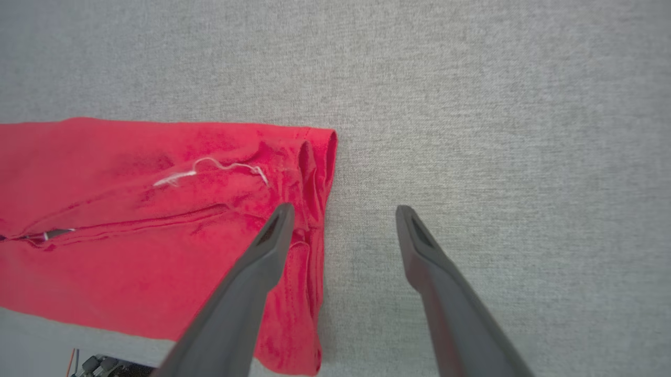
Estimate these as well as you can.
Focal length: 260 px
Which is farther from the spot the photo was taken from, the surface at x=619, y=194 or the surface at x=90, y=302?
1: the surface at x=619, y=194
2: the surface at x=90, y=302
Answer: 2
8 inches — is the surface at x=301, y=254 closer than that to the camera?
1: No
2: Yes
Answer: 2
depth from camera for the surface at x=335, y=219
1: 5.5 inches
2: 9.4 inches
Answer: 1
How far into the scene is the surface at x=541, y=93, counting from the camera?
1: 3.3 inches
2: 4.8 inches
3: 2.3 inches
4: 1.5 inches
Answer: 2
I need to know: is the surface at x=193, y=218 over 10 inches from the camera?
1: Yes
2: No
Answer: 2
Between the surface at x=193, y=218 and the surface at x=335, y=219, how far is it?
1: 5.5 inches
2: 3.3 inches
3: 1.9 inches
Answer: 2
